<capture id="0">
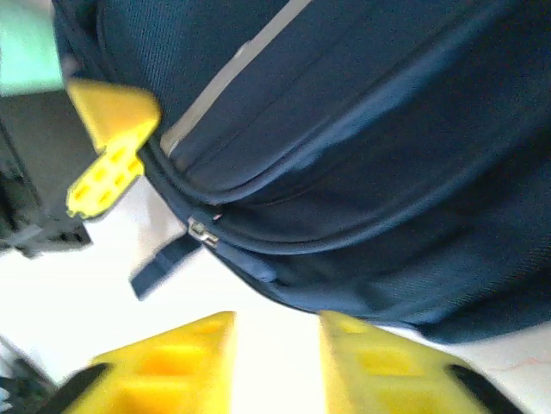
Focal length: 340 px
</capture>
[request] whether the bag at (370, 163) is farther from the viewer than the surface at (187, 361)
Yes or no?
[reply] yes
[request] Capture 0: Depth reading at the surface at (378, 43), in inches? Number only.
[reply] 4.9
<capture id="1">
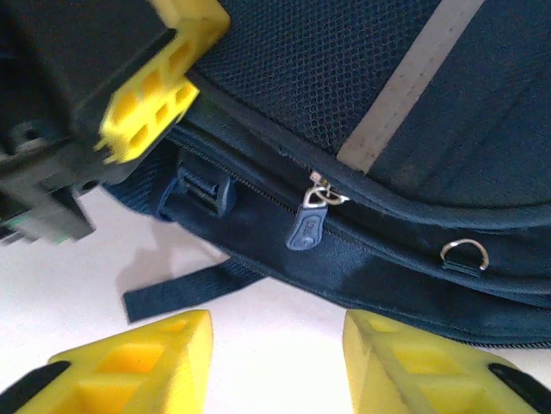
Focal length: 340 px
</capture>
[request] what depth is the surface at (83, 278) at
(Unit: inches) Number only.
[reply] 11.2
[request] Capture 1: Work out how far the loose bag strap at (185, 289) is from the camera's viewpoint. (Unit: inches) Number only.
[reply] 10.0
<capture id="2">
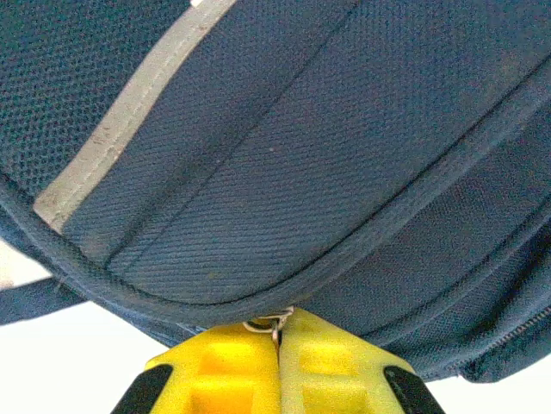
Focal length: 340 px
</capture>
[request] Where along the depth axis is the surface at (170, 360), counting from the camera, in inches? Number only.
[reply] 2.6
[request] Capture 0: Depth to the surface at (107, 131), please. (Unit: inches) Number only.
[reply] 6.0
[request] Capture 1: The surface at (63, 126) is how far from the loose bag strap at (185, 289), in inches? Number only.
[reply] 7.5
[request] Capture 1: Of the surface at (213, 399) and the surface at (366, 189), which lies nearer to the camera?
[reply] surface at (366, 189)
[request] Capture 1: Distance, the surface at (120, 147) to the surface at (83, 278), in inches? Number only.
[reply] 9.0
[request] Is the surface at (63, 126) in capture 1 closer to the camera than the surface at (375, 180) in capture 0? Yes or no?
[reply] yes
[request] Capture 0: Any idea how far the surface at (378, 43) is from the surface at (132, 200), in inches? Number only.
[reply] 11.4
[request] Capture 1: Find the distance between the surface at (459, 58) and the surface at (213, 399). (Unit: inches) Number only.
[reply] 10.2
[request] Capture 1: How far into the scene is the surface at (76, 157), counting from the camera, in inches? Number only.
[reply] 3.5
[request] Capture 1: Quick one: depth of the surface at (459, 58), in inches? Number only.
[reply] 3.6
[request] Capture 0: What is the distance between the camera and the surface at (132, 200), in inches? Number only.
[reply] 13.5
